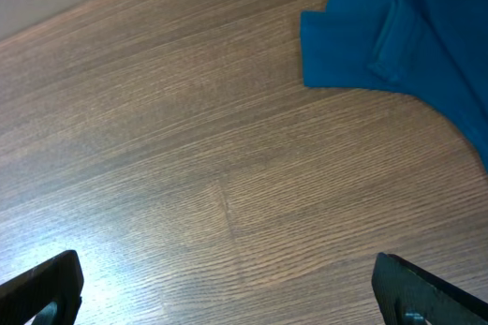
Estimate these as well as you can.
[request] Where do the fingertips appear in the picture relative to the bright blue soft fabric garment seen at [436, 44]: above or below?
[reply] below
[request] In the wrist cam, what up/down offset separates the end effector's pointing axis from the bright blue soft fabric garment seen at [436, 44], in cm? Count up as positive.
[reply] 5.0
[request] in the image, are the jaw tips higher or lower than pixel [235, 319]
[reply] higher
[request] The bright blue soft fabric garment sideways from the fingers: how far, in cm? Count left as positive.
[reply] -18.0
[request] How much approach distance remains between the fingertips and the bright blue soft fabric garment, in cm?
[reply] 21.7
